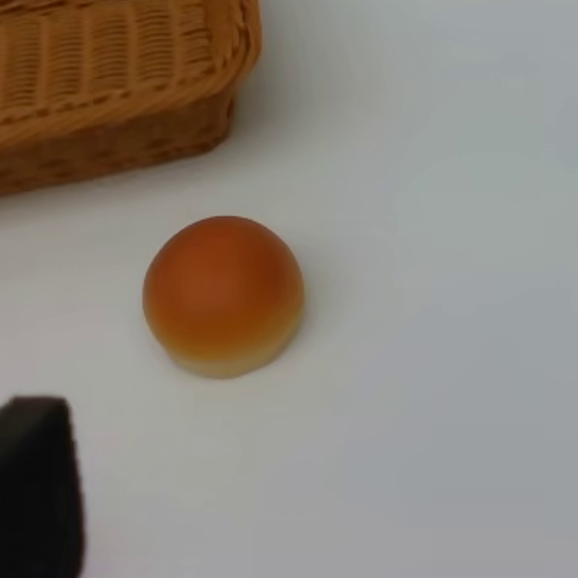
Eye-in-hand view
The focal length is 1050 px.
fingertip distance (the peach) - 13.0 inches
